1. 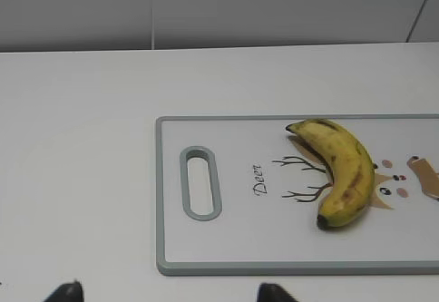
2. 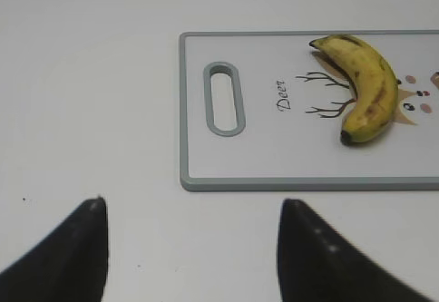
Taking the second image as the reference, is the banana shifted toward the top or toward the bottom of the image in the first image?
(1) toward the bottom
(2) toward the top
1
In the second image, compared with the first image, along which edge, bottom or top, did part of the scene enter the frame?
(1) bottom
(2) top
1
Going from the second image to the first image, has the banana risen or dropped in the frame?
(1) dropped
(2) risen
1
